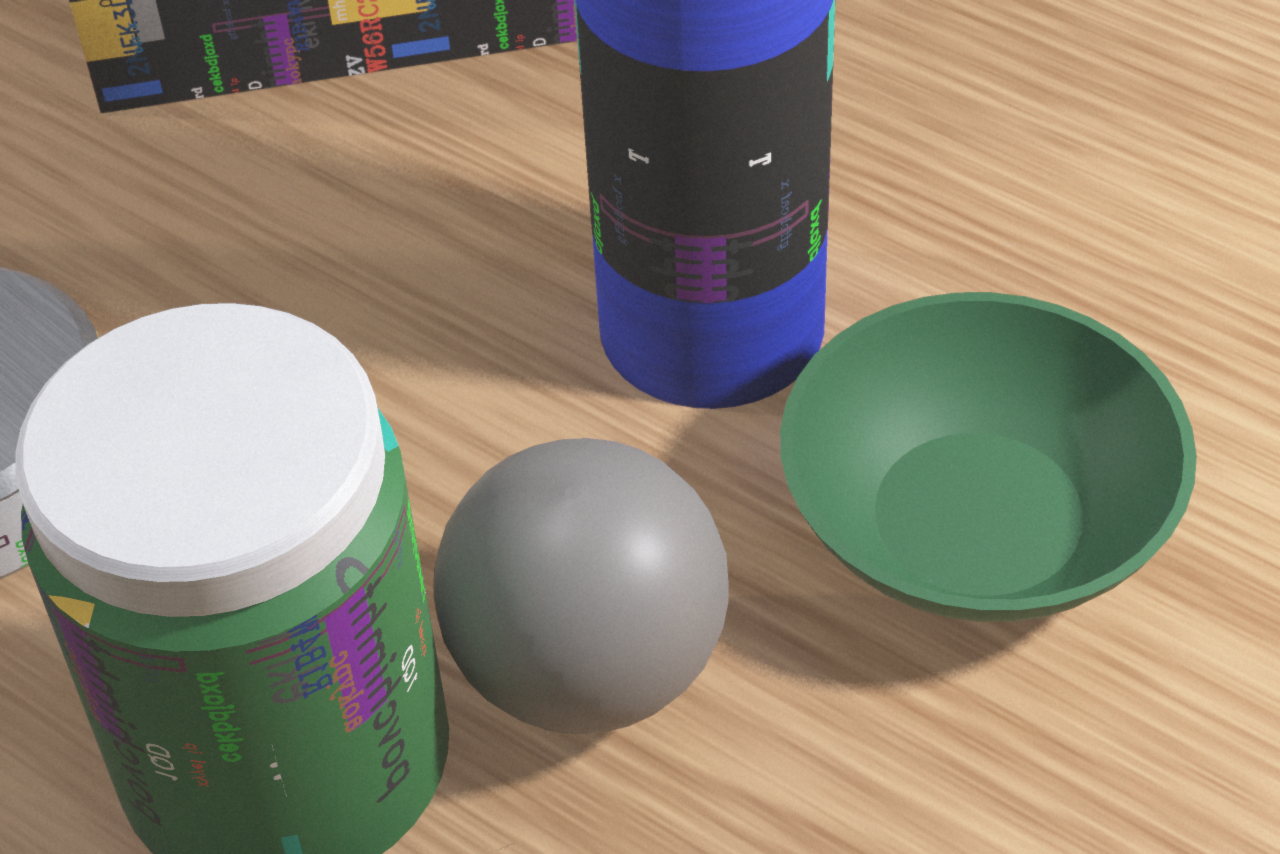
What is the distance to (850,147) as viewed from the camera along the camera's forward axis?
683 mm

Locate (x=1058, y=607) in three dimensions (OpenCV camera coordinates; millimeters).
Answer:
(94, 41, 544)

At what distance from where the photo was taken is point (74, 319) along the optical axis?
1.979 feet

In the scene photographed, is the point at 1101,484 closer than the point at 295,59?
Yes

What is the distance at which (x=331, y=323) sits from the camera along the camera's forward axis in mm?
647

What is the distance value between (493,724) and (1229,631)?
175mm

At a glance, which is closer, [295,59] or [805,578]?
[805,578]

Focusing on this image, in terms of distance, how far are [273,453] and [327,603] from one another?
31mm

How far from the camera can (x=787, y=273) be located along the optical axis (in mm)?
593

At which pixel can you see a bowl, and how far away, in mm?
[987, 455], 604 mm

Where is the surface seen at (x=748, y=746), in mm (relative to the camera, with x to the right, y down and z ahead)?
(25, 74, 556)

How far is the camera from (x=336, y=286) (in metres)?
0.655

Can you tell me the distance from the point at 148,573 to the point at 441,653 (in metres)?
0.139

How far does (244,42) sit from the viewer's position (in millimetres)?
693

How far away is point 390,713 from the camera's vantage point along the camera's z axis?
19.86 inches

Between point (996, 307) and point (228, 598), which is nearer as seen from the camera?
point (228, 598)

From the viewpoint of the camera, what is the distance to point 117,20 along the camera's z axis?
679mm

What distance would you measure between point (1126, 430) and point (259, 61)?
275 millimetres
